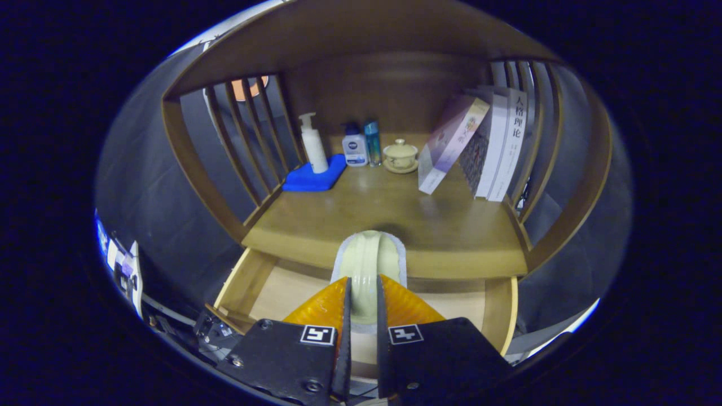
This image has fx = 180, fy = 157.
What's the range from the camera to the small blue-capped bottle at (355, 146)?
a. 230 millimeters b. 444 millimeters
b. 444 millimeters
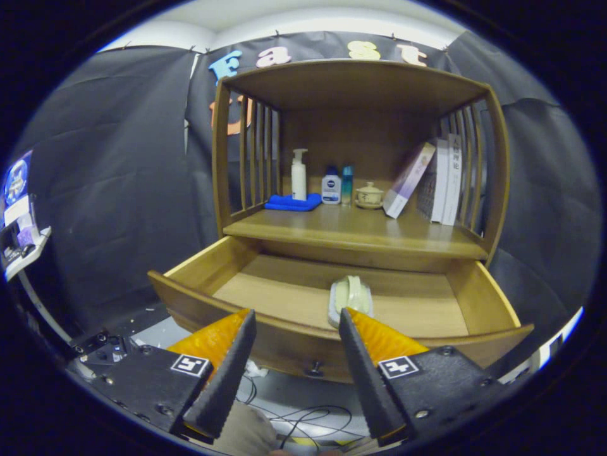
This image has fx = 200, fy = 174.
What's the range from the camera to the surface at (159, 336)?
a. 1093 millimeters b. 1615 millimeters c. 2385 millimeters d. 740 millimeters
d. 740 millimeters
